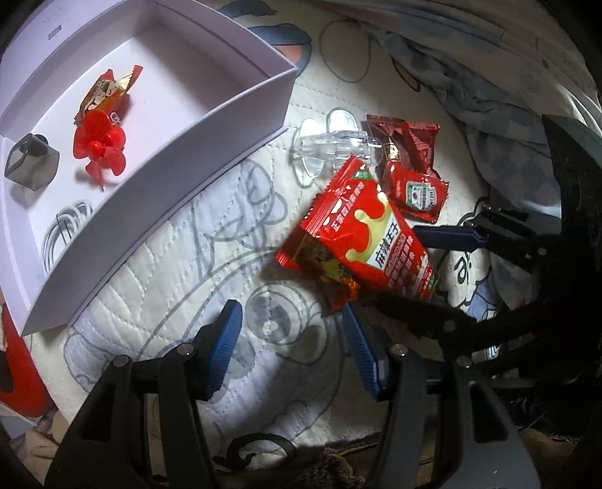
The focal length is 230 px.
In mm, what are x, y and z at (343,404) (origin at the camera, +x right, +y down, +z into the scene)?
(36, 120, 142)

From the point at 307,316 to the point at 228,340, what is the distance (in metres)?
0.06

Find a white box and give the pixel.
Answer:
(149,158)

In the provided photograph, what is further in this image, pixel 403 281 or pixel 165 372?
pixel 403 281

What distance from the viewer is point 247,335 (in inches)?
5.11

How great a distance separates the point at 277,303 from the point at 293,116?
0.428 feet

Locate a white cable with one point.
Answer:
(64, 229)

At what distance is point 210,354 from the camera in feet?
0.24

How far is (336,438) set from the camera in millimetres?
136

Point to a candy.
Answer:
(107, 91)

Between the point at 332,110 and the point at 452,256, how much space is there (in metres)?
0.17

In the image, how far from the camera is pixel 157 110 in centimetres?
12.5

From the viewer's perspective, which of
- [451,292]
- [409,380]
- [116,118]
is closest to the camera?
[409,380]

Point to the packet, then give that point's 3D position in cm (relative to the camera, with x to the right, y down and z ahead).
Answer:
(361, 232), at (3.5, -0.7, 12.1)

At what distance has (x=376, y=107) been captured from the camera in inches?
6.72

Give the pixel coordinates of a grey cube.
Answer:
(31,160)

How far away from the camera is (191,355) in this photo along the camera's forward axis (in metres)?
0.07

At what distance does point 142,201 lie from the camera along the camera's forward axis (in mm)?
90

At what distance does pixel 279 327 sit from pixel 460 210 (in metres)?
0.20

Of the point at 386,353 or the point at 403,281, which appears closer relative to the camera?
the point at 386,353

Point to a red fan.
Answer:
(100, 145)

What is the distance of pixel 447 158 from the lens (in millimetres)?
189

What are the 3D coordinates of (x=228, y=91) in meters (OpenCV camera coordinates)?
(-0.049, -0.112, 0.137)
